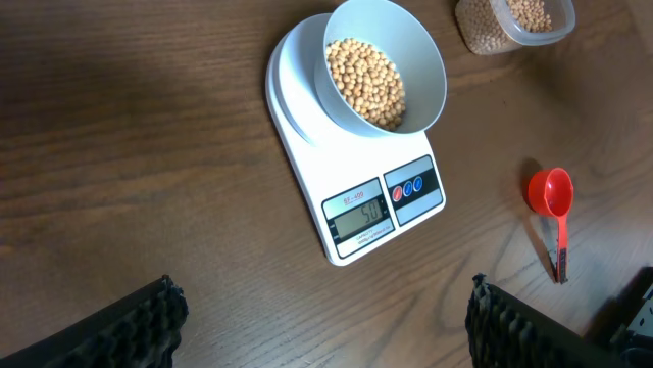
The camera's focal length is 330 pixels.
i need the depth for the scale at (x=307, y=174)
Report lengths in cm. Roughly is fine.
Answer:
29cm
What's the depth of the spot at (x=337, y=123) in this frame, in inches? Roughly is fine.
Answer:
11in
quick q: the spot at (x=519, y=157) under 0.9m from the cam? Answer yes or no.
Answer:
yes
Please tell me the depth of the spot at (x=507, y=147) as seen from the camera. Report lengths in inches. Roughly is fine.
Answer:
18in
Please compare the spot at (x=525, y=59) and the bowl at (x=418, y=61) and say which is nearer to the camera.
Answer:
the bowl at (x=418, y=61)
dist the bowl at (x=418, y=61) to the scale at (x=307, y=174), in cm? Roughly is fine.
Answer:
15cm
